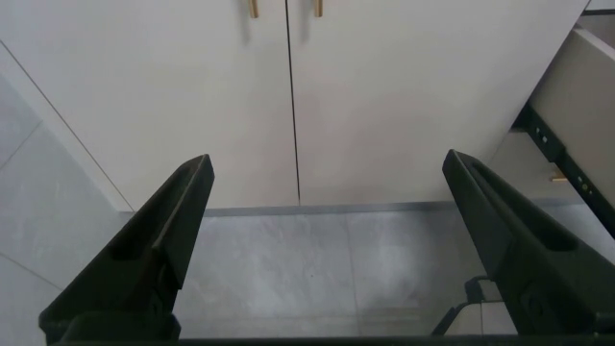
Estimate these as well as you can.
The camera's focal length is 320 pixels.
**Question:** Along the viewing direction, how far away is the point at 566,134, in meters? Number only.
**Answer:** 0.48

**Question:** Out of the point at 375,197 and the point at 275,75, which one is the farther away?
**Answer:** point at 375,197

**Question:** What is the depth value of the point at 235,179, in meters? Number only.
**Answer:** 0.65

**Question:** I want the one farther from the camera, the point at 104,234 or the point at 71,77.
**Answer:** point at 104,234

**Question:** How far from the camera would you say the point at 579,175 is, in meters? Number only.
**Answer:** 0.46

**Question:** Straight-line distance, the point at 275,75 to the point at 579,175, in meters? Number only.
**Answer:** 0.48

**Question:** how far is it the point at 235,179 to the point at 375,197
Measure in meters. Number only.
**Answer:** 0.31

